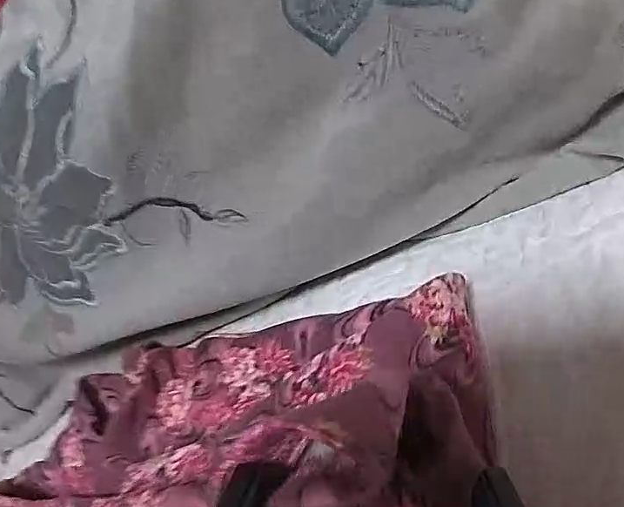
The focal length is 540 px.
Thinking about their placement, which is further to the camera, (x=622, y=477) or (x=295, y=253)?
(x=295, y=253)

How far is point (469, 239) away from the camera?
228 mm

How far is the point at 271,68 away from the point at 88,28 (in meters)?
0.104

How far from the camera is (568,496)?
0.423 ft

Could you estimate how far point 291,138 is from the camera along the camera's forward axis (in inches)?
8.72

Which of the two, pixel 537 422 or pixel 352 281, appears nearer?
pixel 537 422

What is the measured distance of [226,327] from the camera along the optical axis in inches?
11.02

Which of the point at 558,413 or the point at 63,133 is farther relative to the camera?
the point at 63,133

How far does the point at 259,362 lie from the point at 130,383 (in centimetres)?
8.6

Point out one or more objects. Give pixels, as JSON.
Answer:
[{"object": "garment", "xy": [265, 440]}]

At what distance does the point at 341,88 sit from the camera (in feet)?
0.675

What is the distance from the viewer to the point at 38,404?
38.9cm

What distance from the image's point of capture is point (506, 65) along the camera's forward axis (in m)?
0.185

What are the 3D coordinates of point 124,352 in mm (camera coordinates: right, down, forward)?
(-116, 57, 310)

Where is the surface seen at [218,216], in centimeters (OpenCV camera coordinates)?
(-4.4, -1.8, 24.9)

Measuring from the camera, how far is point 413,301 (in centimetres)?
19.1

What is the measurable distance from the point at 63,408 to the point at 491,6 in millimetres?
395

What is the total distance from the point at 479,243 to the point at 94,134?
0.624 ft
